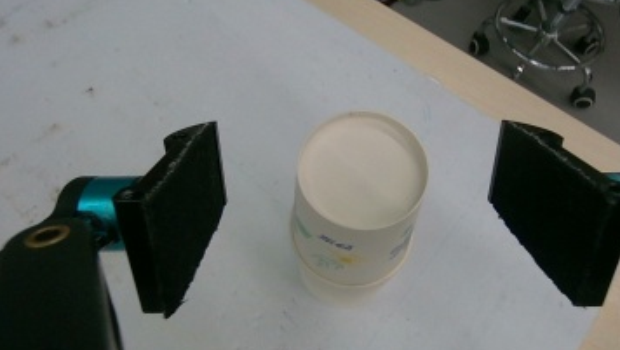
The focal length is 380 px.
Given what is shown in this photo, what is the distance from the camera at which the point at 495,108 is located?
39.1 centimetres

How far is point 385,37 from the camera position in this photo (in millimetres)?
444

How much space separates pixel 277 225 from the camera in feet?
1.09

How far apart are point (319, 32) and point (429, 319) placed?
316 millimetres

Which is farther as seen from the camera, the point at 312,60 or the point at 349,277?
the point at 312,60

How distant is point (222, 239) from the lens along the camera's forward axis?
12.91 inches

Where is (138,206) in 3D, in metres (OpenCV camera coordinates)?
(-0.032, 0.006, 0.072)

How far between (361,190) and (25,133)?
387mm

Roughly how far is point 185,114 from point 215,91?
3.8 cm

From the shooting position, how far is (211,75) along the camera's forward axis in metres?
0.40

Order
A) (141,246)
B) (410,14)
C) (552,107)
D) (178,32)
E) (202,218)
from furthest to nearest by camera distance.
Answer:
(410,14), (178,32), (552,107), (202,218), (141,246)

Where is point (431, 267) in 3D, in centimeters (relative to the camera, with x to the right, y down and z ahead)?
(10.0, 7.6, 30.9)

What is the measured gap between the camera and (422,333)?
0.29 metres

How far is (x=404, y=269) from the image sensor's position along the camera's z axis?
0.31 metres

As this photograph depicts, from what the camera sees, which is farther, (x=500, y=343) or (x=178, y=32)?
(x=178, y=32)

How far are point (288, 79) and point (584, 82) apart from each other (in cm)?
108.3

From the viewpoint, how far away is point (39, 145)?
376 millimetres

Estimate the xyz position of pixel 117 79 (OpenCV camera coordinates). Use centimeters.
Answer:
(-20.5, -10.2, 40.8)

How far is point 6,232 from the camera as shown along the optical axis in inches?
13.39

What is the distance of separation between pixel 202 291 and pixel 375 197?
0.711ft

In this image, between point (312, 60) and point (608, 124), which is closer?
point (312, 60)

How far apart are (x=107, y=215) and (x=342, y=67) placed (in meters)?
0.35

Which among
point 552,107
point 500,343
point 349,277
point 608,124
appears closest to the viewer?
point 349,277
